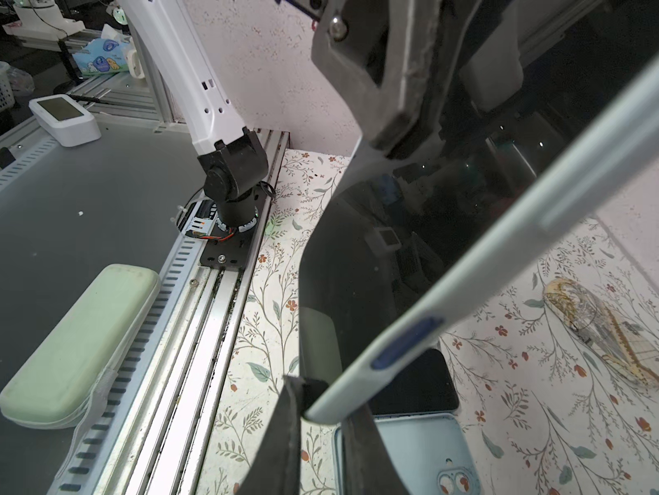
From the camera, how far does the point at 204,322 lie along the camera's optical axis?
37.0cm

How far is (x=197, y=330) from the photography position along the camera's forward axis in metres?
0.36

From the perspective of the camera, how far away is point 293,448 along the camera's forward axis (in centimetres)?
6.7

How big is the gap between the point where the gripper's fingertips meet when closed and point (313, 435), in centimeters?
25.6

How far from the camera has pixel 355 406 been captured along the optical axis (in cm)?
7.3

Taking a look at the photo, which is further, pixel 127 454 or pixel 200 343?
pixel 200 343

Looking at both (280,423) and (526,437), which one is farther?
(526,437)

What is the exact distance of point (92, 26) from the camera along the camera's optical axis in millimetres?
884

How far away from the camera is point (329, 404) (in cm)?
7.5

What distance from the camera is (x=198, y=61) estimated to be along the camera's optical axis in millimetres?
321

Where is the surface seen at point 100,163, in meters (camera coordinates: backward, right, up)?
(-0.540, -0.459, 0.157)

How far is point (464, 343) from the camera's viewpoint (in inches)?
15.62

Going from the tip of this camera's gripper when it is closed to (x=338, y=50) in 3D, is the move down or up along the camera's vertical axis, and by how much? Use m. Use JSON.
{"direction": "up", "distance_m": 0.121}

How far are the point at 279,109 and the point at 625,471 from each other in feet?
2.58

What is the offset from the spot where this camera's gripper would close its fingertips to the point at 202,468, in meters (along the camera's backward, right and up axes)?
(-0.185, -0.126, -0.160)

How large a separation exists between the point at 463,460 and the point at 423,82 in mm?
370

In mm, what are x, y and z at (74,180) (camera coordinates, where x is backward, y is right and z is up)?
(-502, -475, 116)

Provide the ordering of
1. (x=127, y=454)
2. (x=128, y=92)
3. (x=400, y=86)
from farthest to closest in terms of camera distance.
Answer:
(x=128, y=92) → (x=127, y=454) → (x=400, y=86)

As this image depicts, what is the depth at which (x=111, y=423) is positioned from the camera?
290 mm

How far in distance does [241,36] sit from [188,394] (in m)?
0.61

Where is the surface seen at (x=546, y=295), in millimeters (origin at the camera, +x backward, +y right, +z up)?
(-449, 346, -71)

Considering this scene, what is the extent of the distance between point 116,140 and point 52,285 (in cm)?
35.6

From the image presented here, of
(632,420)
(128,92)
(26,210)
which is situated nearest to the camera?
(632,420)

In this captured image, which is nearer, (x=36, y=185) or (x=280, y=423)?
(x=280, y=423)

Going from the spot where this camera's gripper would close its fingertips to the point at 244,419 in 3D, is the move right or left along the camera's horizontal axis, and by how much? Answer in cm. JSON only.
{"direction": "left", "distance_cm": 9.2}

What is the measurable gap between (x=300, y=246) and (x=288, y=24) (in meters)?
0.42

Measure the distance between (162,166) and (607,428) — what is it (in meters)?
0.80
